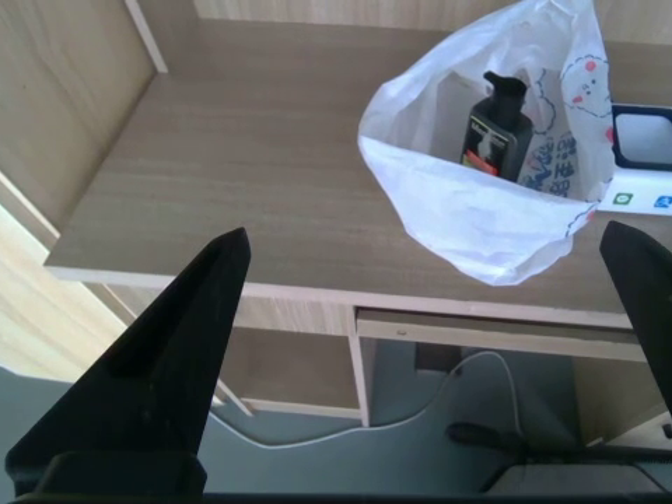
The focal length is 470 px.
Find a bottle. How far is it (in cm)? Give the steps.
Position in the image: (500, 126)
Endpoints: (469, 116), (531, 134)
Size in pixels = √((531 − 469)² + (134 − 116)²) = 65 px
Actual size ≈ 6.5 cm
Distance = focal length × actual size / size in pixels = 470 × 6.5 / 65 = 47.0 cm
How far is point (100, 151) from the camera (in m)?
0.577
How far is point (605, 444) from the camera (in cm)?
97.0
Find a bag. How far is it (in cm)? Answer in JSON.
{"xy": [497, 224], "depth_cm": 42.4}
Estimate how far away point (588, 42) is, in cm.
51.2
